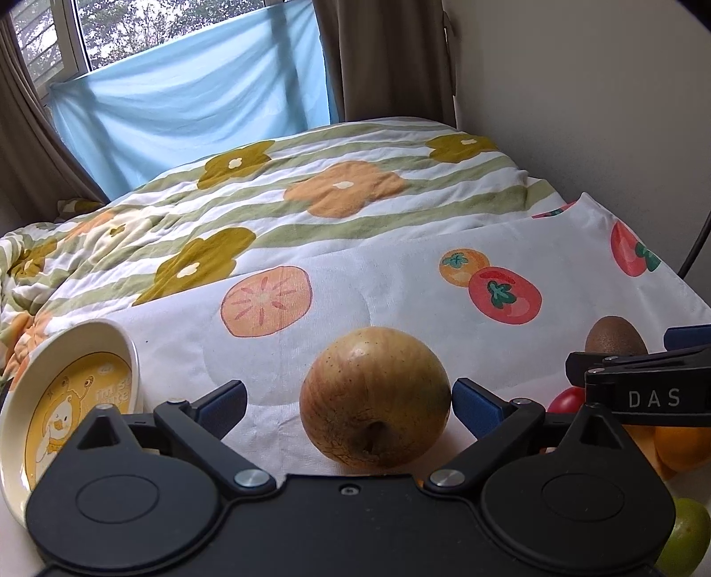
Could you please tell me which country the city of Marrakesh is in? Marrakesh is in Morocco.
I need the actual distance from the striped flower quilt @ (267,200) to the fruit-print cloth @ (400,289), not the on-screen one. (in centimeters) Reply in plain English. The 3D distance between the striped flower quilt @ (267,200) and the fruit-print cloth @ (400,289) comes to 62.2 cm.
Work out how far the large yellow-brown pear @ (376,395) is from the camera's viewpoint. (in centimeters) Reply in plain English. Seen from the camera, the large yellow-brown pear @ (376,395) lies at a depth of 13.2 cm.
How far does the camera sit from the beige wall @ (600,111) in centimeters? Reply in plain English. Measured from the camera, the beige wall @ (600,111) is 52.8 cm away.
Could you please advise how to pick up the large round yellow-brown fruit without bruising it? Grip gently around its sides
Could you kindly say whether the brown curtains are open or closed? Open, drawn to the sides
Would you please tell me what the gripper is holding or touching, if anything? The jaws are on either side of a round yellow-brown fruit, but they don't appear to be gripping it firmly.
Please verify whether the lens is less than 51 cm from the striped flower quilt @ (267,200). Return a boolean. False
